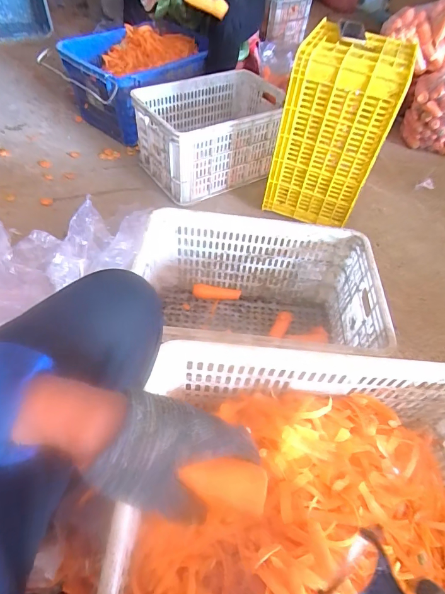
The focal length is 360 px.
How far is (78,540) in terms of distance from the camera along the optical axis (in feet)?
1.872

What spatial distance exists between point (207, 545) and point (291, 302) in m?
0.701

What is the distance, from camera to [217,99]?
1.494m

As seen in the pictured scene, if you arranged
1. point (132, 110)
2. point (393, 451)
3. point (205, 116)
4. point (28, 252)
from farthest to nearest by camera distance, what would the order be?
point (205, 116) > point (132, 110) > point (28, 252) > point (393, 451)

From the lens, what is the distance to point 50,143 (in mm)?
1499

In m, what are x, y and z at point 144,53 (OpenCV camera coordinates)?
(-0.317, -0.983, 1.457)

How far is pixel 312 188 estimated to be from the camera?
1.205 meters

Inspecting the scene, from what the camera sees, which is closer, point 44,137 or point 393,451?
point 393,451

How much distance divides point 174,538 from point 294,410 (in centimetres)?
27.1

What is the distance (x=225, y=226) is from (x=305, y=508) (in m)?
0.613

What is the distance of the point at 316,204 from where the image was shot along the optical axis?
1.243 m

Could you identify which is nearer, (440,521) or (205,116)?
(440,521)

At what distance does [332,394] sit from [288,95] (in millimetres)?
824

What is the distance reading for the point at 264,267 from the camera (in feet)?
3.222

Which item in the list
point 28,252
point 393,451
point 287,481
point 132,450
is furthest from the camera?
point 28,252

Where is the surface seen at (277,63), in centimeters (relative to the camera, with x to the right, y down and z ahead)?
(25.9, -109.7, 169.1)

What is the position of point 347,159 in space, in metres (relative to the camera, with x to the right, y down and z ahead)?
(0.380, -0.416, 1.094)

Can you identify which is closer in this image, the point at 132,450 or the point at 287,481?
the point at 132,450

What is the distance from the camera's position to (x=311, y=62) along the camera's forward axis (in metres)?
0.932

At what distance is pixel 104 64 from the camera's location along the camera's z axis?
147.2 cm

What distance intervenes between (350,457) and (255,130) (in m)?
1.106

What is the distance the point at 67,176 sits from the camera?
1.336 m

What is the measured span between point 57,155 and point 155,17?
30.66 inches
